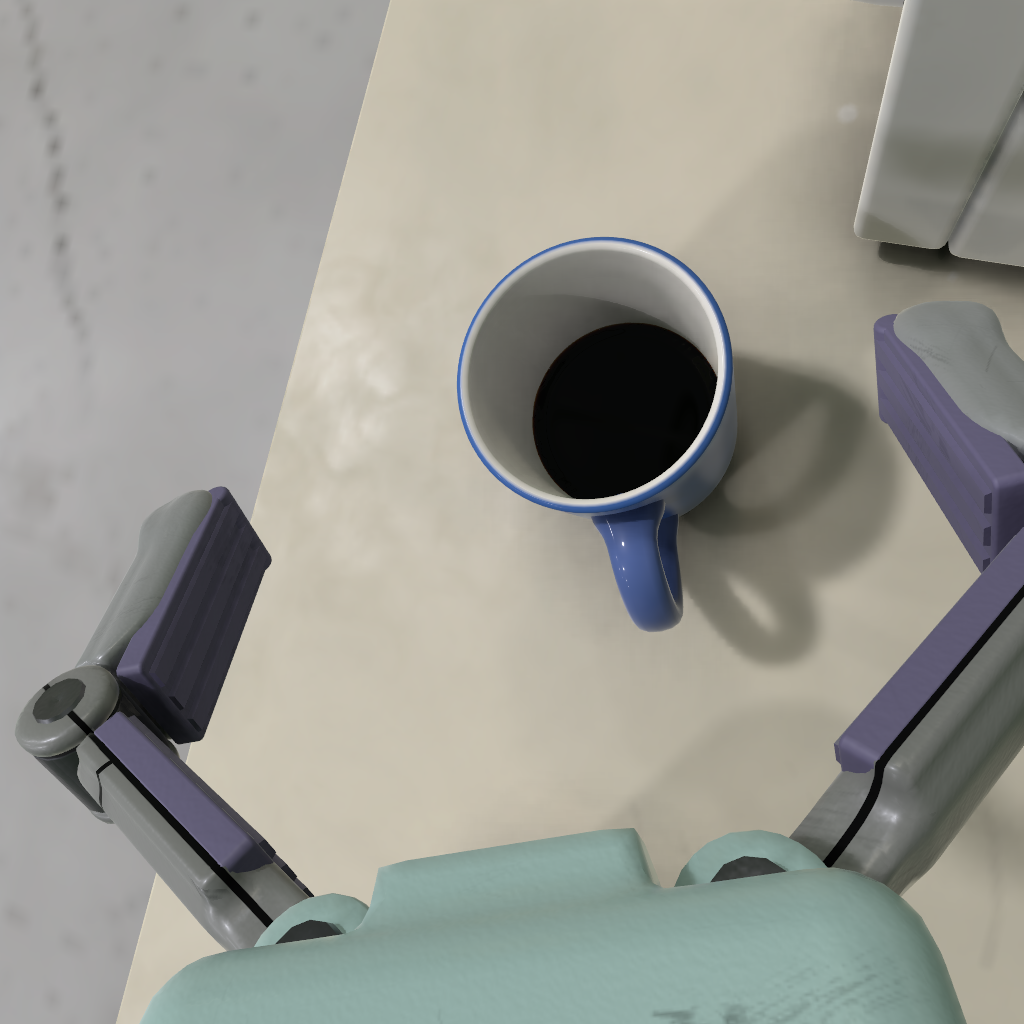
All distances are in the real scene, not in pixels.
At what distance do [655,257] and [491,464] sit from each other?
7.4 cm

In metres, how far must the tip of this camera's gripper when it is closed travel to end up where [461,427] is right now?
0.240

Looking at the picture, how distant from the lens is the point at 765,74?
0.344m

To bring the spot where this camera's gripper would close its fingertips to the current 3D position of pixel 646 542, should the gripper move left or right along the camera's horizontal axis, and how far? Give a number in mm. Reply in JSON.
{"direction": "right", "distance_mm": 34}

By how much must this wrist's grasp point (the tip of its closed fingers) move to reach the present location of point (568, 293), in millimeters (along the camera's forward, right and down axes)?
(159, 14, -61)

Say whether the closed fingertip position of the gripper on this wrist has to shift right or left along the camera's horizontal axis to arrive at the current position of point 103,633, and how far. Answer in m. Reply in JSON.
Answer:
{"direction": "left", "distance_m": 0.056}

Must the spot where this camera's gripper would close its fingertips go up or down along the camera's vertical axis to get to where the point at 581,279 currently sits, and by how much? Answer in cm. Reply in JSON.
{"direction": "up", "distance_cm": 6.3}

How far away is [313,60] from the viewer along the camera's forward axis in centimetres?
143.1

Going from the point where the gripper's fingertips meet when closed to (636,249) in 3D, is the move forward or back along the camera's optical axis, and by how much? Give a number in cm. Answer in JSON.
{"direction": "forward", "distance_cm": 12.5}

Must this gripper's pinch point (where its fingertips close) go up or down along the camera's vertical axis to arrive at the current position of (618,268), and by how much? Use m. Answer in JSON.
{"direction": "up", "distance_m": 0.064}

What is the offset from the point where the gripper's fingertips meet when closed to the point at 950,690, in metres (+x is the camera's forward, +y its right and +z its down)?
(-0.058, 0.031, 0.024)

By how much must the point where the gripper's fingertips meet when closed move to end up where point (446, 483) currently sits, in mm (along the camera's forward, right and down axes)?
(237, -31, -2)

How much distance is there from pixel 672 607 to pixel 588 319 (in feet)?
0.359

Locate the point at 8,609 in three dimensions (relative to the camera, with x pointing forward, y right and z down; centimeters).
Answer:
(150.7, -84.6, 16.4)

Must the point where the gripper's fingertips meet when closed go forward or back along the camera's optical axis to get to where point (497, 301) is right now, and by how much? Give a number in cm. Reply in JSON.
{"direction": "forward", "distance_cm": 13.6}

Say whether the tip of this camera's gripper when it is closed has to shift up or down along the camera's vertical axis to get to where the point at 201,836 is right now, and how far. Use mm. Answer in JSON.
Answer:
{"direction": "down", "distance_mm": 40}

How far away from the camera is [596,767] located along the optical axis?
0.340m

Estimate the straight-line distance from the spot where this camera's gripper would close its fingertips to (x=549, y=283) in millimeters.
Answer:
159

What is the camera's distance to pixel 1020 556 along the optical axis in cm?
7.9

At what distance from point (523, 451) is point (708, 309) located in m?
0.086
